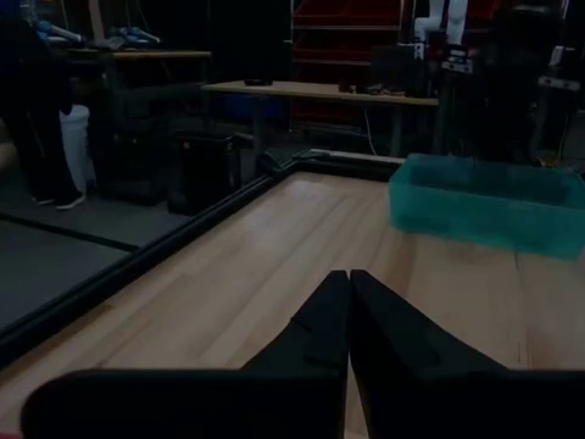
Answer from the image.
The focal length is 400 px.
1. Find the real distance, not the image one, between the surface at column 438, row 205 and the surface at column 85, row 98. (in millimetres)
3432 mm.
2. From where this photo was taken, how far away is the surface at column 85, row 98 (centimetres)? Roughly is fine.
324 cm.
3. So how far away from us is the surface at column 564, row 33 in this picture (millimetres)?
464 mm.
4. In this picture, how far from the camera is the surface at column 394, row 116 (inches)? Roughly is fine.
115 in.
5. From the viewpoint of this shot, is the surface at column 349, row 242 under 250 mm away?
No.
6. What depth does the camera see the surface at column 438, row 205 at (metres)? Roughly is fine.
0.51 m.
